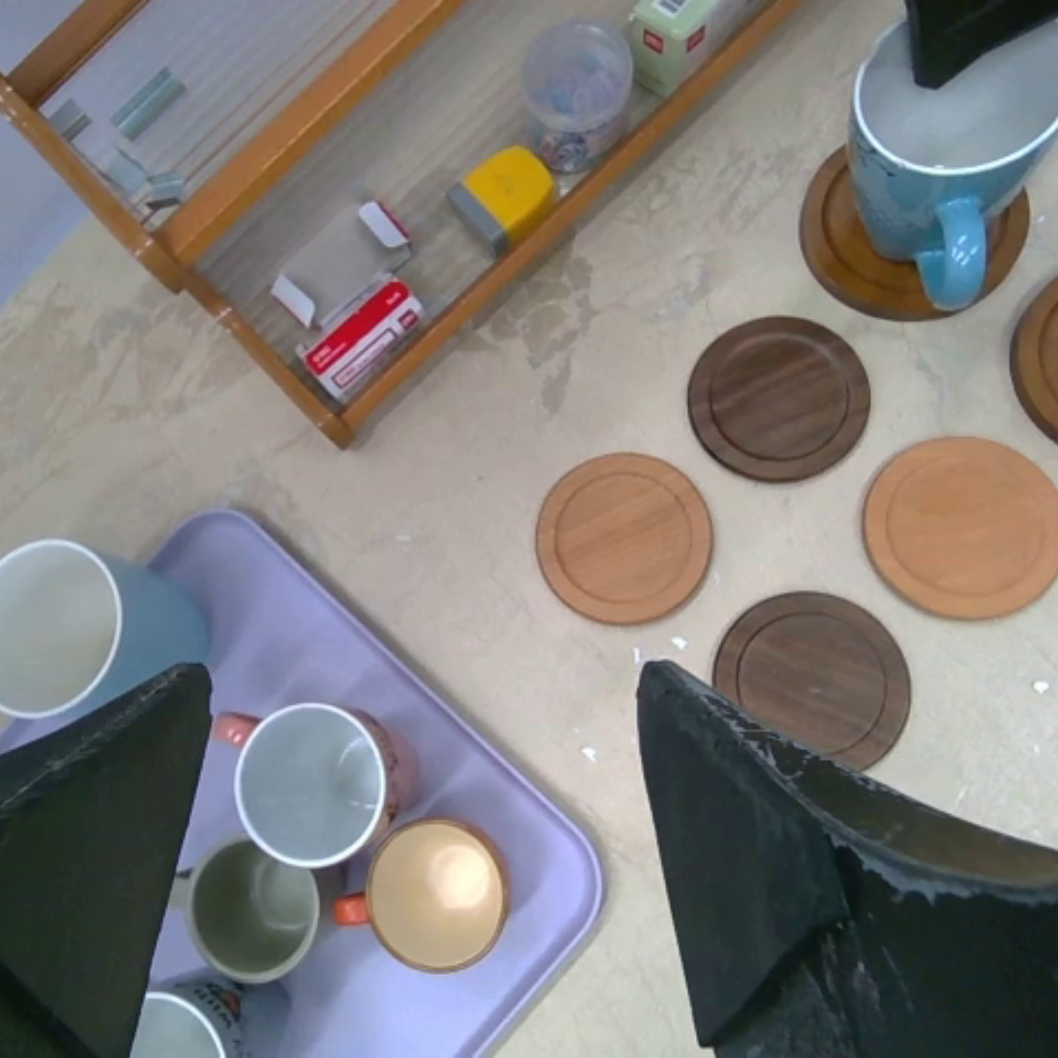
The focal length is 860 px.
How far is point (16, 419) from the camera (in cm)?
54.8
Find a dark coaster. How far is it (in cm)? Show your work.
Position in the image: (779, 391)
Edge pixels: (688, 400), (869, 400)
Size in the image = 869 − 688 = 181 px
Physical size ≈ 8.9 cm
Distance from the camera = focal length × physical size / size in the image = 860 × 8.9 / 181 = 42.3 cm
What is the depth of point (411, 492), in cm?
48.0
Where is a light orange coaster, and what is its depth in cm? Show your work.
Position in the image: (966, 516)
Edge pixels: (966, 439), (966, 618)
Size in the image = 618 − 439 = 179 px
Physical size ≈ 8.8 cm
Distance from the camera = focal length × physical size / size in the image = 860 × 8.8 / 179 = 42.3 cm
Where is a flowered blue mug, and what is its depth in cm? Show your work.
Position in the image: (911, 199)
Edge pixels: (856, 91), (1025, 177)
Size in the image = √((1025 − 856)² + (177 − 91)²) = 190 px
Physical size ≈ 7.8 cm
Distance from the camera = focal length × physical size / size in the image = 860 × 7.8 / 190 = 35.3 cm
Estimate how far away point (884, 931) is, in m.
0.064
